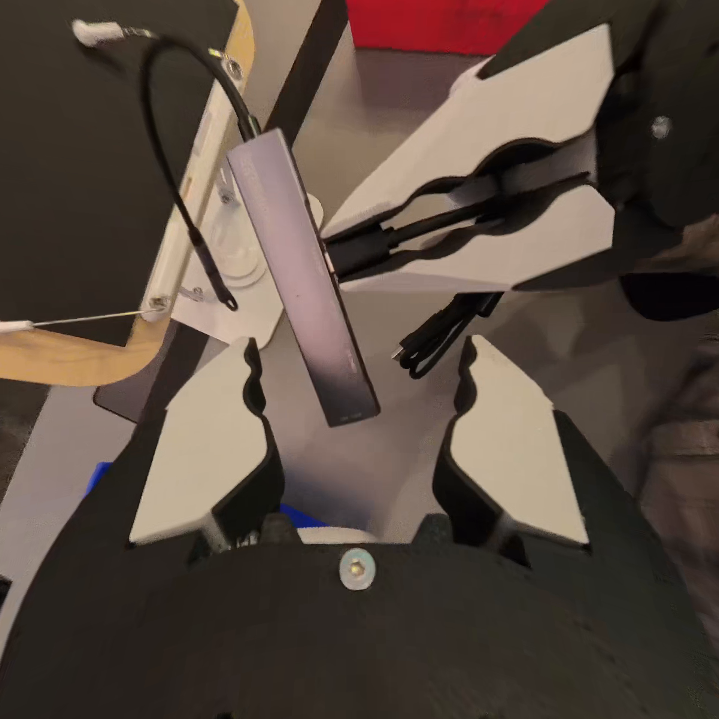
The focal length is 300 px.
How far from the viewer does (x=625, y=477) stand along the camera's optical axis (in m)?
0.367

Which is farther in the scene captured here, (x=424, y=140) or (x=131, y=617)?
(x=424, y=140)

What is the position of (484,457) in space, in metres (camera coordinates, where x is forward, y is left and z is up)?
(0.072, -0.030, -0.023)

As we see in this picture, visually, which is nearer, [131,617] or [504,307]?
[131,617]

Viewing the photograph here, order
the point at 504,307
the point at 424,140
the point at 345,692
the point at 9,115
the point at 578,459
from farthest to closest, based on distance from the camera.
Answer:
the point at 504,307, the point at 9,115, the point at 424,140, the point at 578,459, the point at 345,692

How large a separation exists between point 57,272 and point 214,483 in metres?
0.235

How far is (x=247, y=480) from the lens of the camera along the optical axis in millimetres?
66

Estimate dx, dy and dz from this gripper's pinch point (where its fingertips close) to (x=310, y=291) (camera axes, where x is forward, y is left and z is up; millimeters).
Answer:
(-35, 18, 13)

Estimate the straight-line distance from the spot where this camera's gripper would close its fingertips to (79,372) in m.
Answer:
0.222

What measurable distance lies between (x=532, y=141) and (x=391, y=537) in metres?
0.413

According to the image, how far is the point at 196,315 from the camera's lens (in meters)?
0.408

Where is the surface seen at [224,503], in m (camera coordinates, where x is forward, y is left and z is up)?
(0.062, 0.028, -0.030)

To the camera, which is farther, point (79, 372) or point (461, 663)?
point (79, 372)

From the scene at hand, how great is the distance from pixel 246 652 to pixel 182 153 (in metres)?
0.302

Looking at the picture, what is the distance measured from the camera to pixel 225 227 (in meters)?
0.405

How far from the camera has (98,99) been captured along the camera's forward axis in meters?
0.201

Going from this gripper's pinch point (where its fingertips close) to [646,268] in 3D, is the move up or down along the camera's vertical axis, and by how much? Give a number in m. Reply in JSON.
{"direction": "up", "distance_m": 0.091}

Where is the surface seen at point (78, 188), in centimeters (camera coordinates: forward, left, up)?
(20.3, 18.9, 11.5)

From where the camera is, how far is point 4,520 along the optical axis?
0.421m

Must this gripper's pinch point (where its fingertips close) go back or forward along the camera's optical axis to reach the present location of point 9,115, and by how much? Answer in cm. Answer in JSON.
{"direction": "forward", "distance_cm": 3.8}

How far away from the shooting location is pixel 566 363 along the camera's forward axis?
1.233 ft

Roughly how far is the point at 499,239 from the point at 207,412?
10.9 centimetres

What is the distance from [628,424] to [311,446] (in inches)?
15.50

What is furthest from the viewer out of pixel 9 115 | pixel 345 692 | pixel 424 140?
pixel 9 115

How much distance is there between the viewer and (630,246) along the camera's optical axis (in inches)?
4.52

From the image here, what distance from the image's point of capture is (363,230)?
10.3 cm

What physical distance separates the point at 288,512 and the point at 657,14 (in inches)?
17.46
